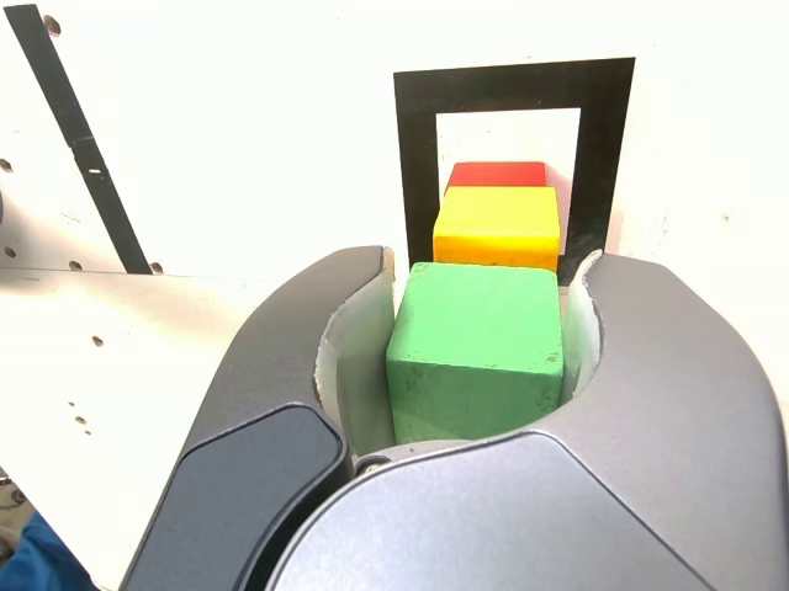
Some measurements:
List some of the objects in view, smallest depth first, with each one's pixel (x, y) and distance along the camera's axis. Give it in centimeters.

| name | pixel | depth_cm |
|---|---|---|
| yellow block | [475, 225] | 15.8 |
| red block | [462, 174] | 21.1 |

